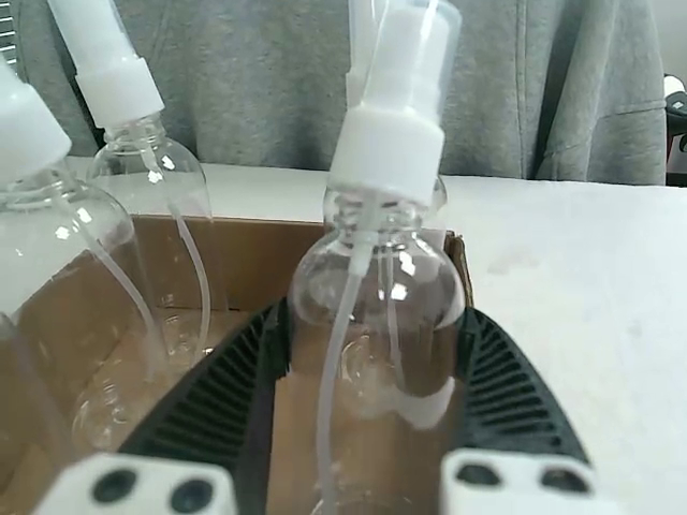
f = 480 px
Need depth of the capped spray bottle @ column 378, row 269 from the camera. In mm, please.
Roughly 114 millimetres from the viewpoint.
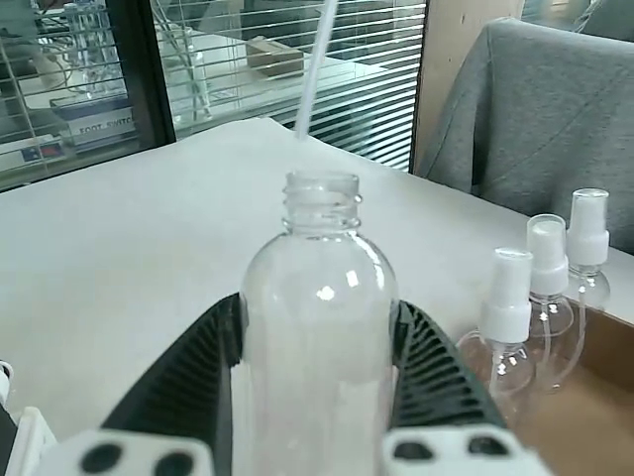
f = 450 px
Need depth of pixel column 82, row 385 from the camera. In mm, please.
Roughly 327 millimetres from the viewpoint.
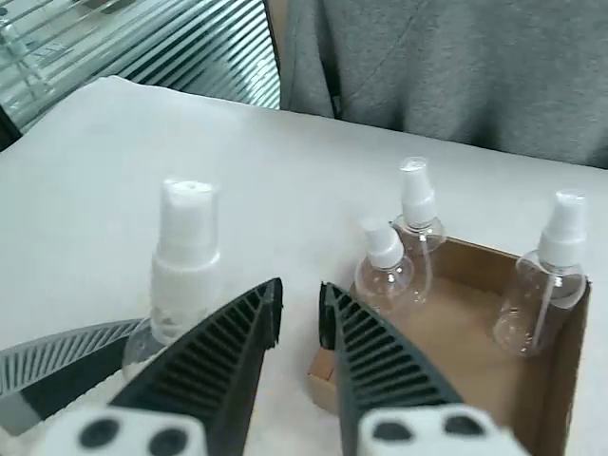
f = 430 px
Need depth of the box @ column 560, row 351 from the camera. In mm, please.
Roughly 320 millimetres from the viewpoint.
